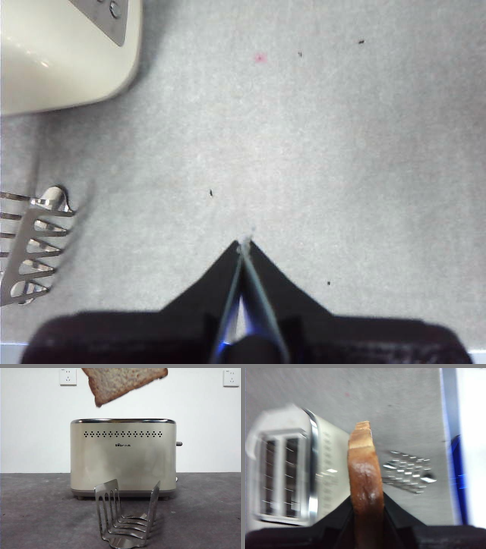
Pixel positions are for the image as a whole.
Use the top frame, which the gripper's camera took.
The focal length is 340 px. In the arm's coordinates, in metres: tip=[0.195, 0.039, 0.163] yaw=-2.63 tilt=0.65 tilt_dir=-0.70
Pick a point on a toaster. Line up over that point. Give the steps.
Toaster: at (61, 54)
Going straight down, the gripper lands at: (294, 254)
Error right in the picture ≈ -0.158 m
Error up in the picture ≈ 0.141 m
Picture right, in the arm's axes = (cos(yaw), sin(yaw)) = (cos(-2.63), sin(-2.63)) = (-0.872, -0.490)
Picture up, in the arm's axes = (-sin(yaw), cos(yaw)) = (0.490, -0.872)
Move = error right * picture right + error up * picture up = -0.158 * (-0.872, -0.490) + 0.141 * (0.490, -0.872) = (0.207, -0.046) m
Goal = tip + move = (0.195, 0.039) + (0.207, -0.046) = (0.402, -0.007) m
Distance to move = sqrt(0.207^2 + (-0.046)^2) = 0.212 m
Already lined up (within 0.02 m)? 0.212 >= 0.02, so no
